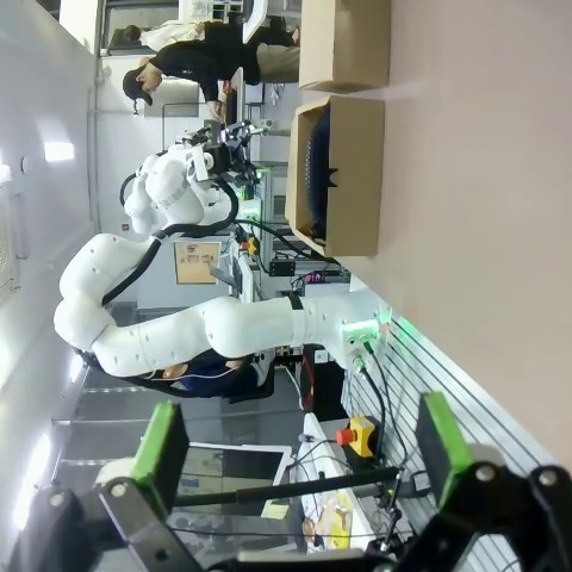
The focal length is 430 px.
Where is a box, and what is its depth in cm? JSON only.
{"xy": [356, 119], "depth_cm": 57.9}
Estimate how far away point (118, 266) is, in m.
0.961
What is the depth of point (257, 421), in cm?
412.4
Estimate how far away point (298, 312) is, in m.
0.923
